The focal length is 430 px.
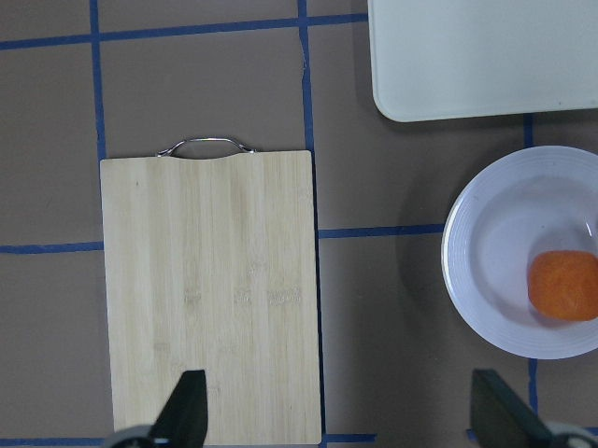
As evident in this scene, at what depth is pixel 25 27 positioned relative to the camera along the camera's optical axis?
1.657ft

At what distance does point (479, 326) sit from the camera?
0.457 meters

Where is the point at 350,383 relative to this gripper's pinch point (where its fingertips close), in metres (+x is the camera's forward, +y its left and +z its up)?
(0.340, -0.045, -0.124)

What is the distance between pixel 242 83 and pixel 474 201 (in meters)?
0.285

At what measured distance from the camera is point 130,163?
499 millimetres

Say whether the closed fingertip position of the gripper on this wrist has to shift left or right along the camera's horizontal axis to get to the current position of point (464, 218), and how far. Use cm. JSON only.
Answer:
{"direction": "right", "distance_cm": 15.8}

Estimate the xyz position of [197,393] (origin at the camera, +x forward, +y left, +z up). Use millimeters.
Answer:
(136, 33, -53)

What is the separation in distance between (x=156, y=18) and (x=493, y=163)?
407 mm

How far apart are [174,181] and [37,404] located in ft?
1.053

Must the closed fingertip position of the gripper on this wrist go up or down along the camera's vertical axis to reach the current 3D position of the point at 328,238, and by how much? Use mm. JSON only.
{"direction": "up", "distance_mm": 43}

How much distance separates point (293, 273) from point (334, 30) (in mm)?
276

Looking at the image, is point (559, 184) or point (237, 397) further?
point (237, 397)

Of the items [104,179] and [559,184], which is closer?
[559,184]

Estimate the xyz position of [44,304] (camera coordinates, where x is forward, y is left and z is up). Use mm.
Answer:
(517, 307, -95)

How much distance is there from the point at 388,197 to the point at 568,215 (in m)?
0.195

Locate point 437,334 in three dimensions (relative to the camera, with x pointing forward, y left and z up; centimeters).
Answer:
(49.3, -15.5, -12.4)

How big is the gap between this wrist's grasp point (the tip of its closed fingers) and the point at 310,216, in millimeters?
335

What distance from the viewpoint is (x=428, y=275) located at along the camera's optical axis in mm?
491

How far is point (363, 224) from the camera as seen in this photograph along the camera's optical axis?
492 mm

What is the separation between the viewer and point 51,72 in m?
0.505

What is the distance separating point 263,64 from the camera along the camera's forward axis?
1.610ft

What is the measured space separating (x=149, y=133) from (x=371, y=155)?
25.6cm

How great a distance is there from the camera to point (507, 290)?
0.477 metres

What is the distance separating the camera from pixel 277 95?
491mm

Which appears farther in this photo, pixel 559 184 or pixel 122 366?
pixel 122 366
